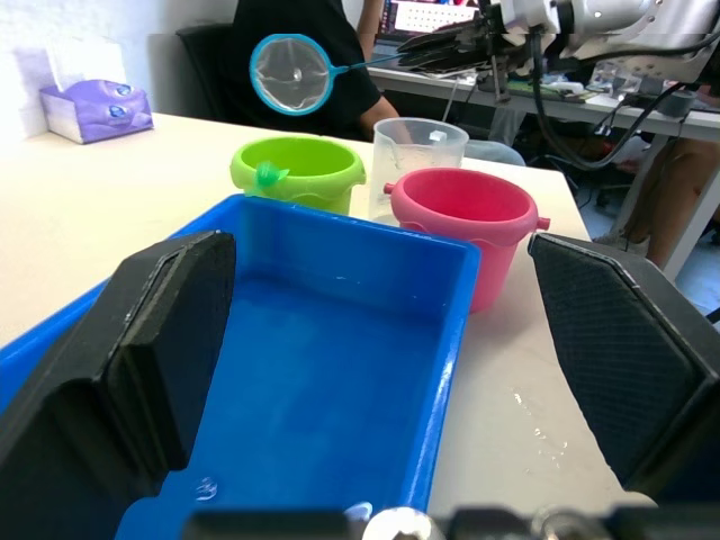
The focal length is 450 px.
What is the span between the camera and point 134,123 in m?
0.700

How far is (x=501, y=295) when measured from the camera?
0.398 m

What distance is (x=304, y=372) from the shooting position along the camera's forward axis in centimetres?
28.8

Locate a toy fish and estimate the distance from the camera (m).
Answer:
(269, 173), 0.356 m

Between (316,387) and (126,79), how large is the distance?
0.797m

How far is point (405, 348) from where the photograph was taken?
316mm

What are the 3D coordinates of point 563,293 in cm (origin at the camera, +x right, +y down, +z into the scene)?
(4.0, 0.5, 8.6)

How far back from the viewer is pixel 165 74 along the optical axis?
909 millimetres

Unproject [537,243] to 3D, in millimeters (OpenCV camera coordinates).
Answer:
(38, -5, 94)

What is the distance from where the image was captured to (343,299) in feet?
1.156

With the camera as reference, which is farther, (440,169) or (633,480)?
(440,169)

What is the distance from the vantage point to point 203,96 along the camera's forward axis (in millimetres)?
1039

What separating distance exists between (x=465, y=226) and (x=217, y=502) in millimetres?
226

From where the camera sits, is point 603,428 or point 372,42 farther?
point 372,42

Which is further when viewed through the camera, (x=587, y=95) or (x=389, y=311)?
(x=587, y=95)

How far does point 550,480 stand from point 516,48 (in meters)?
0.326

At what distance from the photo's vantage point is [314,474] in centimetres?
22.8

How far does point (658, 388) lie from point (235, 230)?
1.056ft
